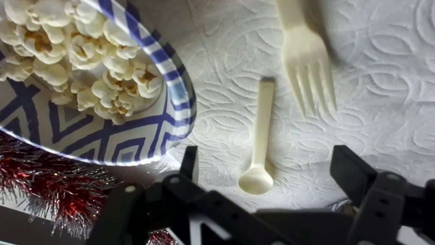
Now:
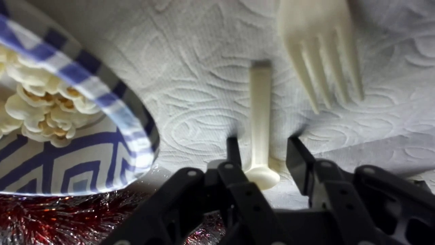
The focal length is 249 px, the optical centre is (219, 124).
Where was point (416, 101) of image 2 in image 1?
[379, 124]
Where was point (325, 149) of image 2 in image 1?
[312, 160]
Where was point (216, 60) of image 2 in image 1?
[237, 71]
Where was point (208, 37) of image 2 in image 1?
[235, 56]
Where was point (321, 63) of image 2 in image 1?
[309, 83]
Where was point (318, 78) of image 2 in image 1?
[306, 94]
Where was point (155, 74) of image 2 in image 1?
[194, 77]
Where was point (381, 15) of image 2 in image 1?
[347, 55]
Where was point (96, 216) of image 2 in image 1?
hidden
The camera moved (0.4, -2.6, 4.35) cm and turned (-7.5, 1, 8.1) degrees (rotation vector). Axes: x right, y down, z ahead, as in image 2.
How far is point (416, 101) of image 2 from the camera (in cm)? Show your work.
In image 1: (379, 124)
Lens distortion: small
Corrected for the turn = (379, 124) rotated by (7.5, -1, -8.1) degrees = (371, 69)
Disparity in x = 371 - 416 = -45 px
Pixels from centre = 371 - 219 = 152 px
Depth = (focal length · move right - pixels from centre · move ahead) / disparity = (249 · 0.4 - 152 · 4.35) / (-45) = (99.6 - 661.2) / (-45) = -561.6 / (-45) = 12.5 cm
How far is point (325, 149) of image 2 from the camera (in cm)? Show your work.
In image 1: (312, 160)
Lens distortion: small
Corrected for the turn = (312, 160) rotated by (7.5, -1, -8.1) degrees = (308, 114)
Disparity in y = 114 - 149 = -35 px
Pixels from centre = 114 - 124 = -10 px
Depth = (focal length · move down - pixels from centre · move ahead) / disparity = (249 · (-2.6) - (-10) · 4.35) / (-35) = (-647.4 - (-43.5)) / (-35) = -603.9 / (-35) = 17.3 cm
